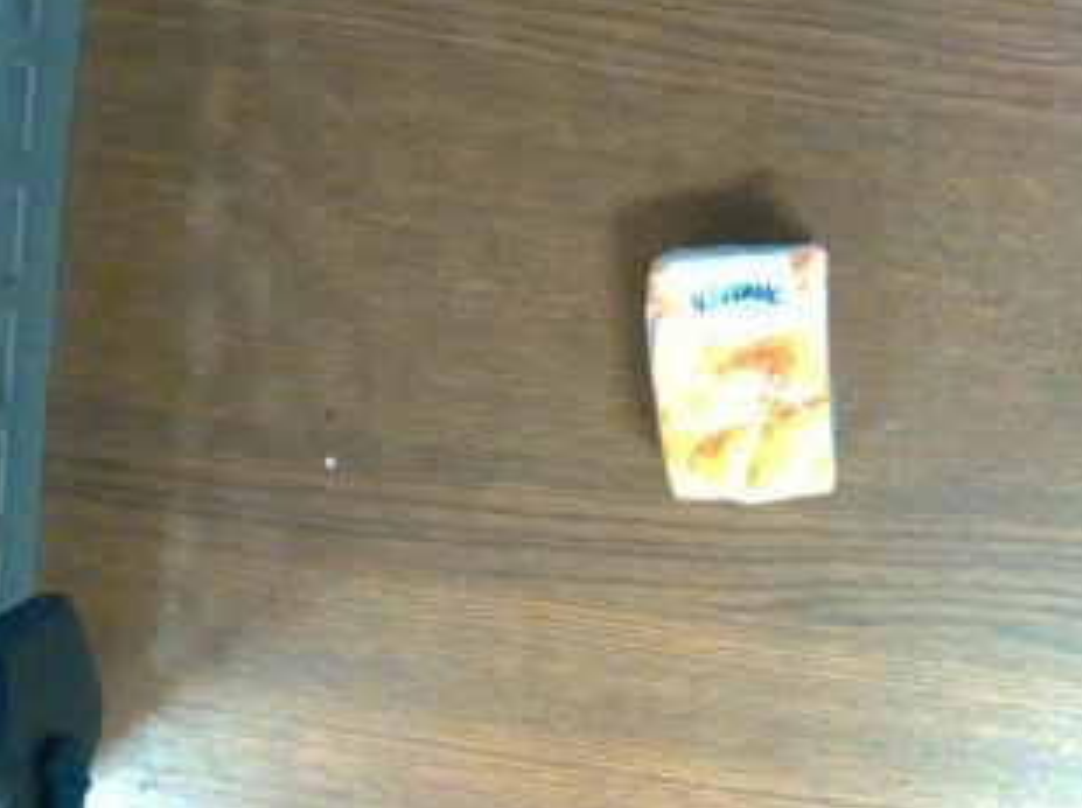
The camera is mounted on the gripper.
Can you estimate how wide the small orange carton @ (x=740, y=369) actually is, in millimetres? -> Probably around 54 mm.
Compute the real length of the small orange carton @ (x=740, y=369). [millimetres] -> 79 mm, roughly.
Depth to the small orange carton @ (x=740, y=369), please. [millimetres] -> 347 mm, roughly.
